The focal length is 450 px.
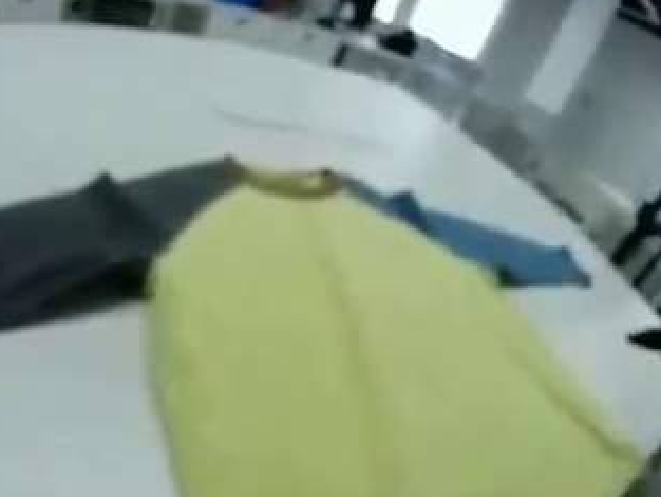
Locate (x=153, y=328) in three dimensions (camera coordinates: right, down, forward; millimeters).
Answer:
(-99, 43, 235)

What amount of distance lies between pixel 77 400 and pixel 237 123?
450 mm

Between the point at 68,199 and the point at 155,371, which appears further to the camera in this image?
the point at 68,199

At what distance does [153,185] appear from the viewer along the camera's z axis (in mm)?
361

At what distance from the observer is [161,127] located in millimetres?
477

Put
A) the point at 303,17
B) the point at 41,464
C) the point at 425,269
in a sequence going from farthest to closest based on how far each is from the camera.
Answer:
the point at 303,17 → the point at 425,269 → the point at 41,464

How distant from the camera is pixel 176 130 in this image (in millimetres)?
482

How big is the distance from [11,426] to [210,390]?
104 mm

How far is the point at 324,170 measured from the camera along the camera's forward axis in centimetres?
50.6

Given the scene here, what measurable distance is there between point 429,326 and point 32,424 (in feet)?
0.933

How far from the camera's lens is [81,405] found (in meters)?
0.183

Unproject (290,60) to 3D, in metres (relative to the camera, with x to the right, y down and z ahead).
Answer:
(-0.096, -0.488, 1.084)

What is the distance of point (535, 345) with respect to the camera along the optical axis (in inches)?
15.27

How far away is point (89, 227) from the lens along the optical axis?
0.947 ft

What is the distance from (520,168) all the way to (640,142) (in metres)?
2.090

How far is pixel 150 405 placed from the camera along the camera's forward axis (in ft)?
0.655

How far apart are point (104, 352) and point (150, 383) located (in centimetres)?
3.3

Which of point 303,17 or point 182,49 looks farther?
point 303,17

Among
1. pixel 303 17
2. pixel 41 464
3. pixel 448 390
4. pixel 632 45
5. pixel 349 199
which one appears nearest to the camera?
pixel 41 464

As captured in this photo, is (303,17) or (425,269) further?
(303,17)

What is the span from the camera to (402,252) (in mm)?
423

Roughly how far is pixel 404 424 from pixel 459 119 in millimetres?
2634

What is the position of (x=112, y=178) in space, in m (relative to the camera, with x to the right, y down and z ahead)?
(-0.174, -0.063, 0.334)
